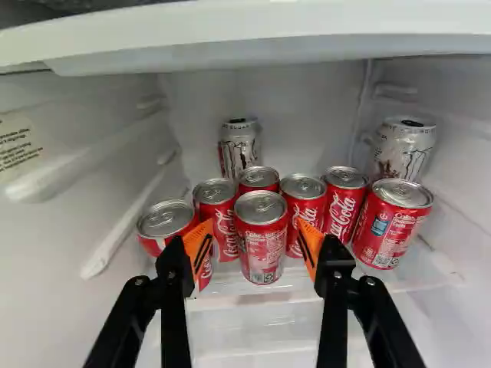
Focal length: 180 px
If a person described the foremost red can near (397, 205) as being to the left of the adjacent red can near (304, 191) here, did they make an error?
Yes

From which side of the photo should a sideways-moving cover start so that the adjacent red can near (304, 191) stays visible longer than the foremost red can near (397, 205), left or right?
Right

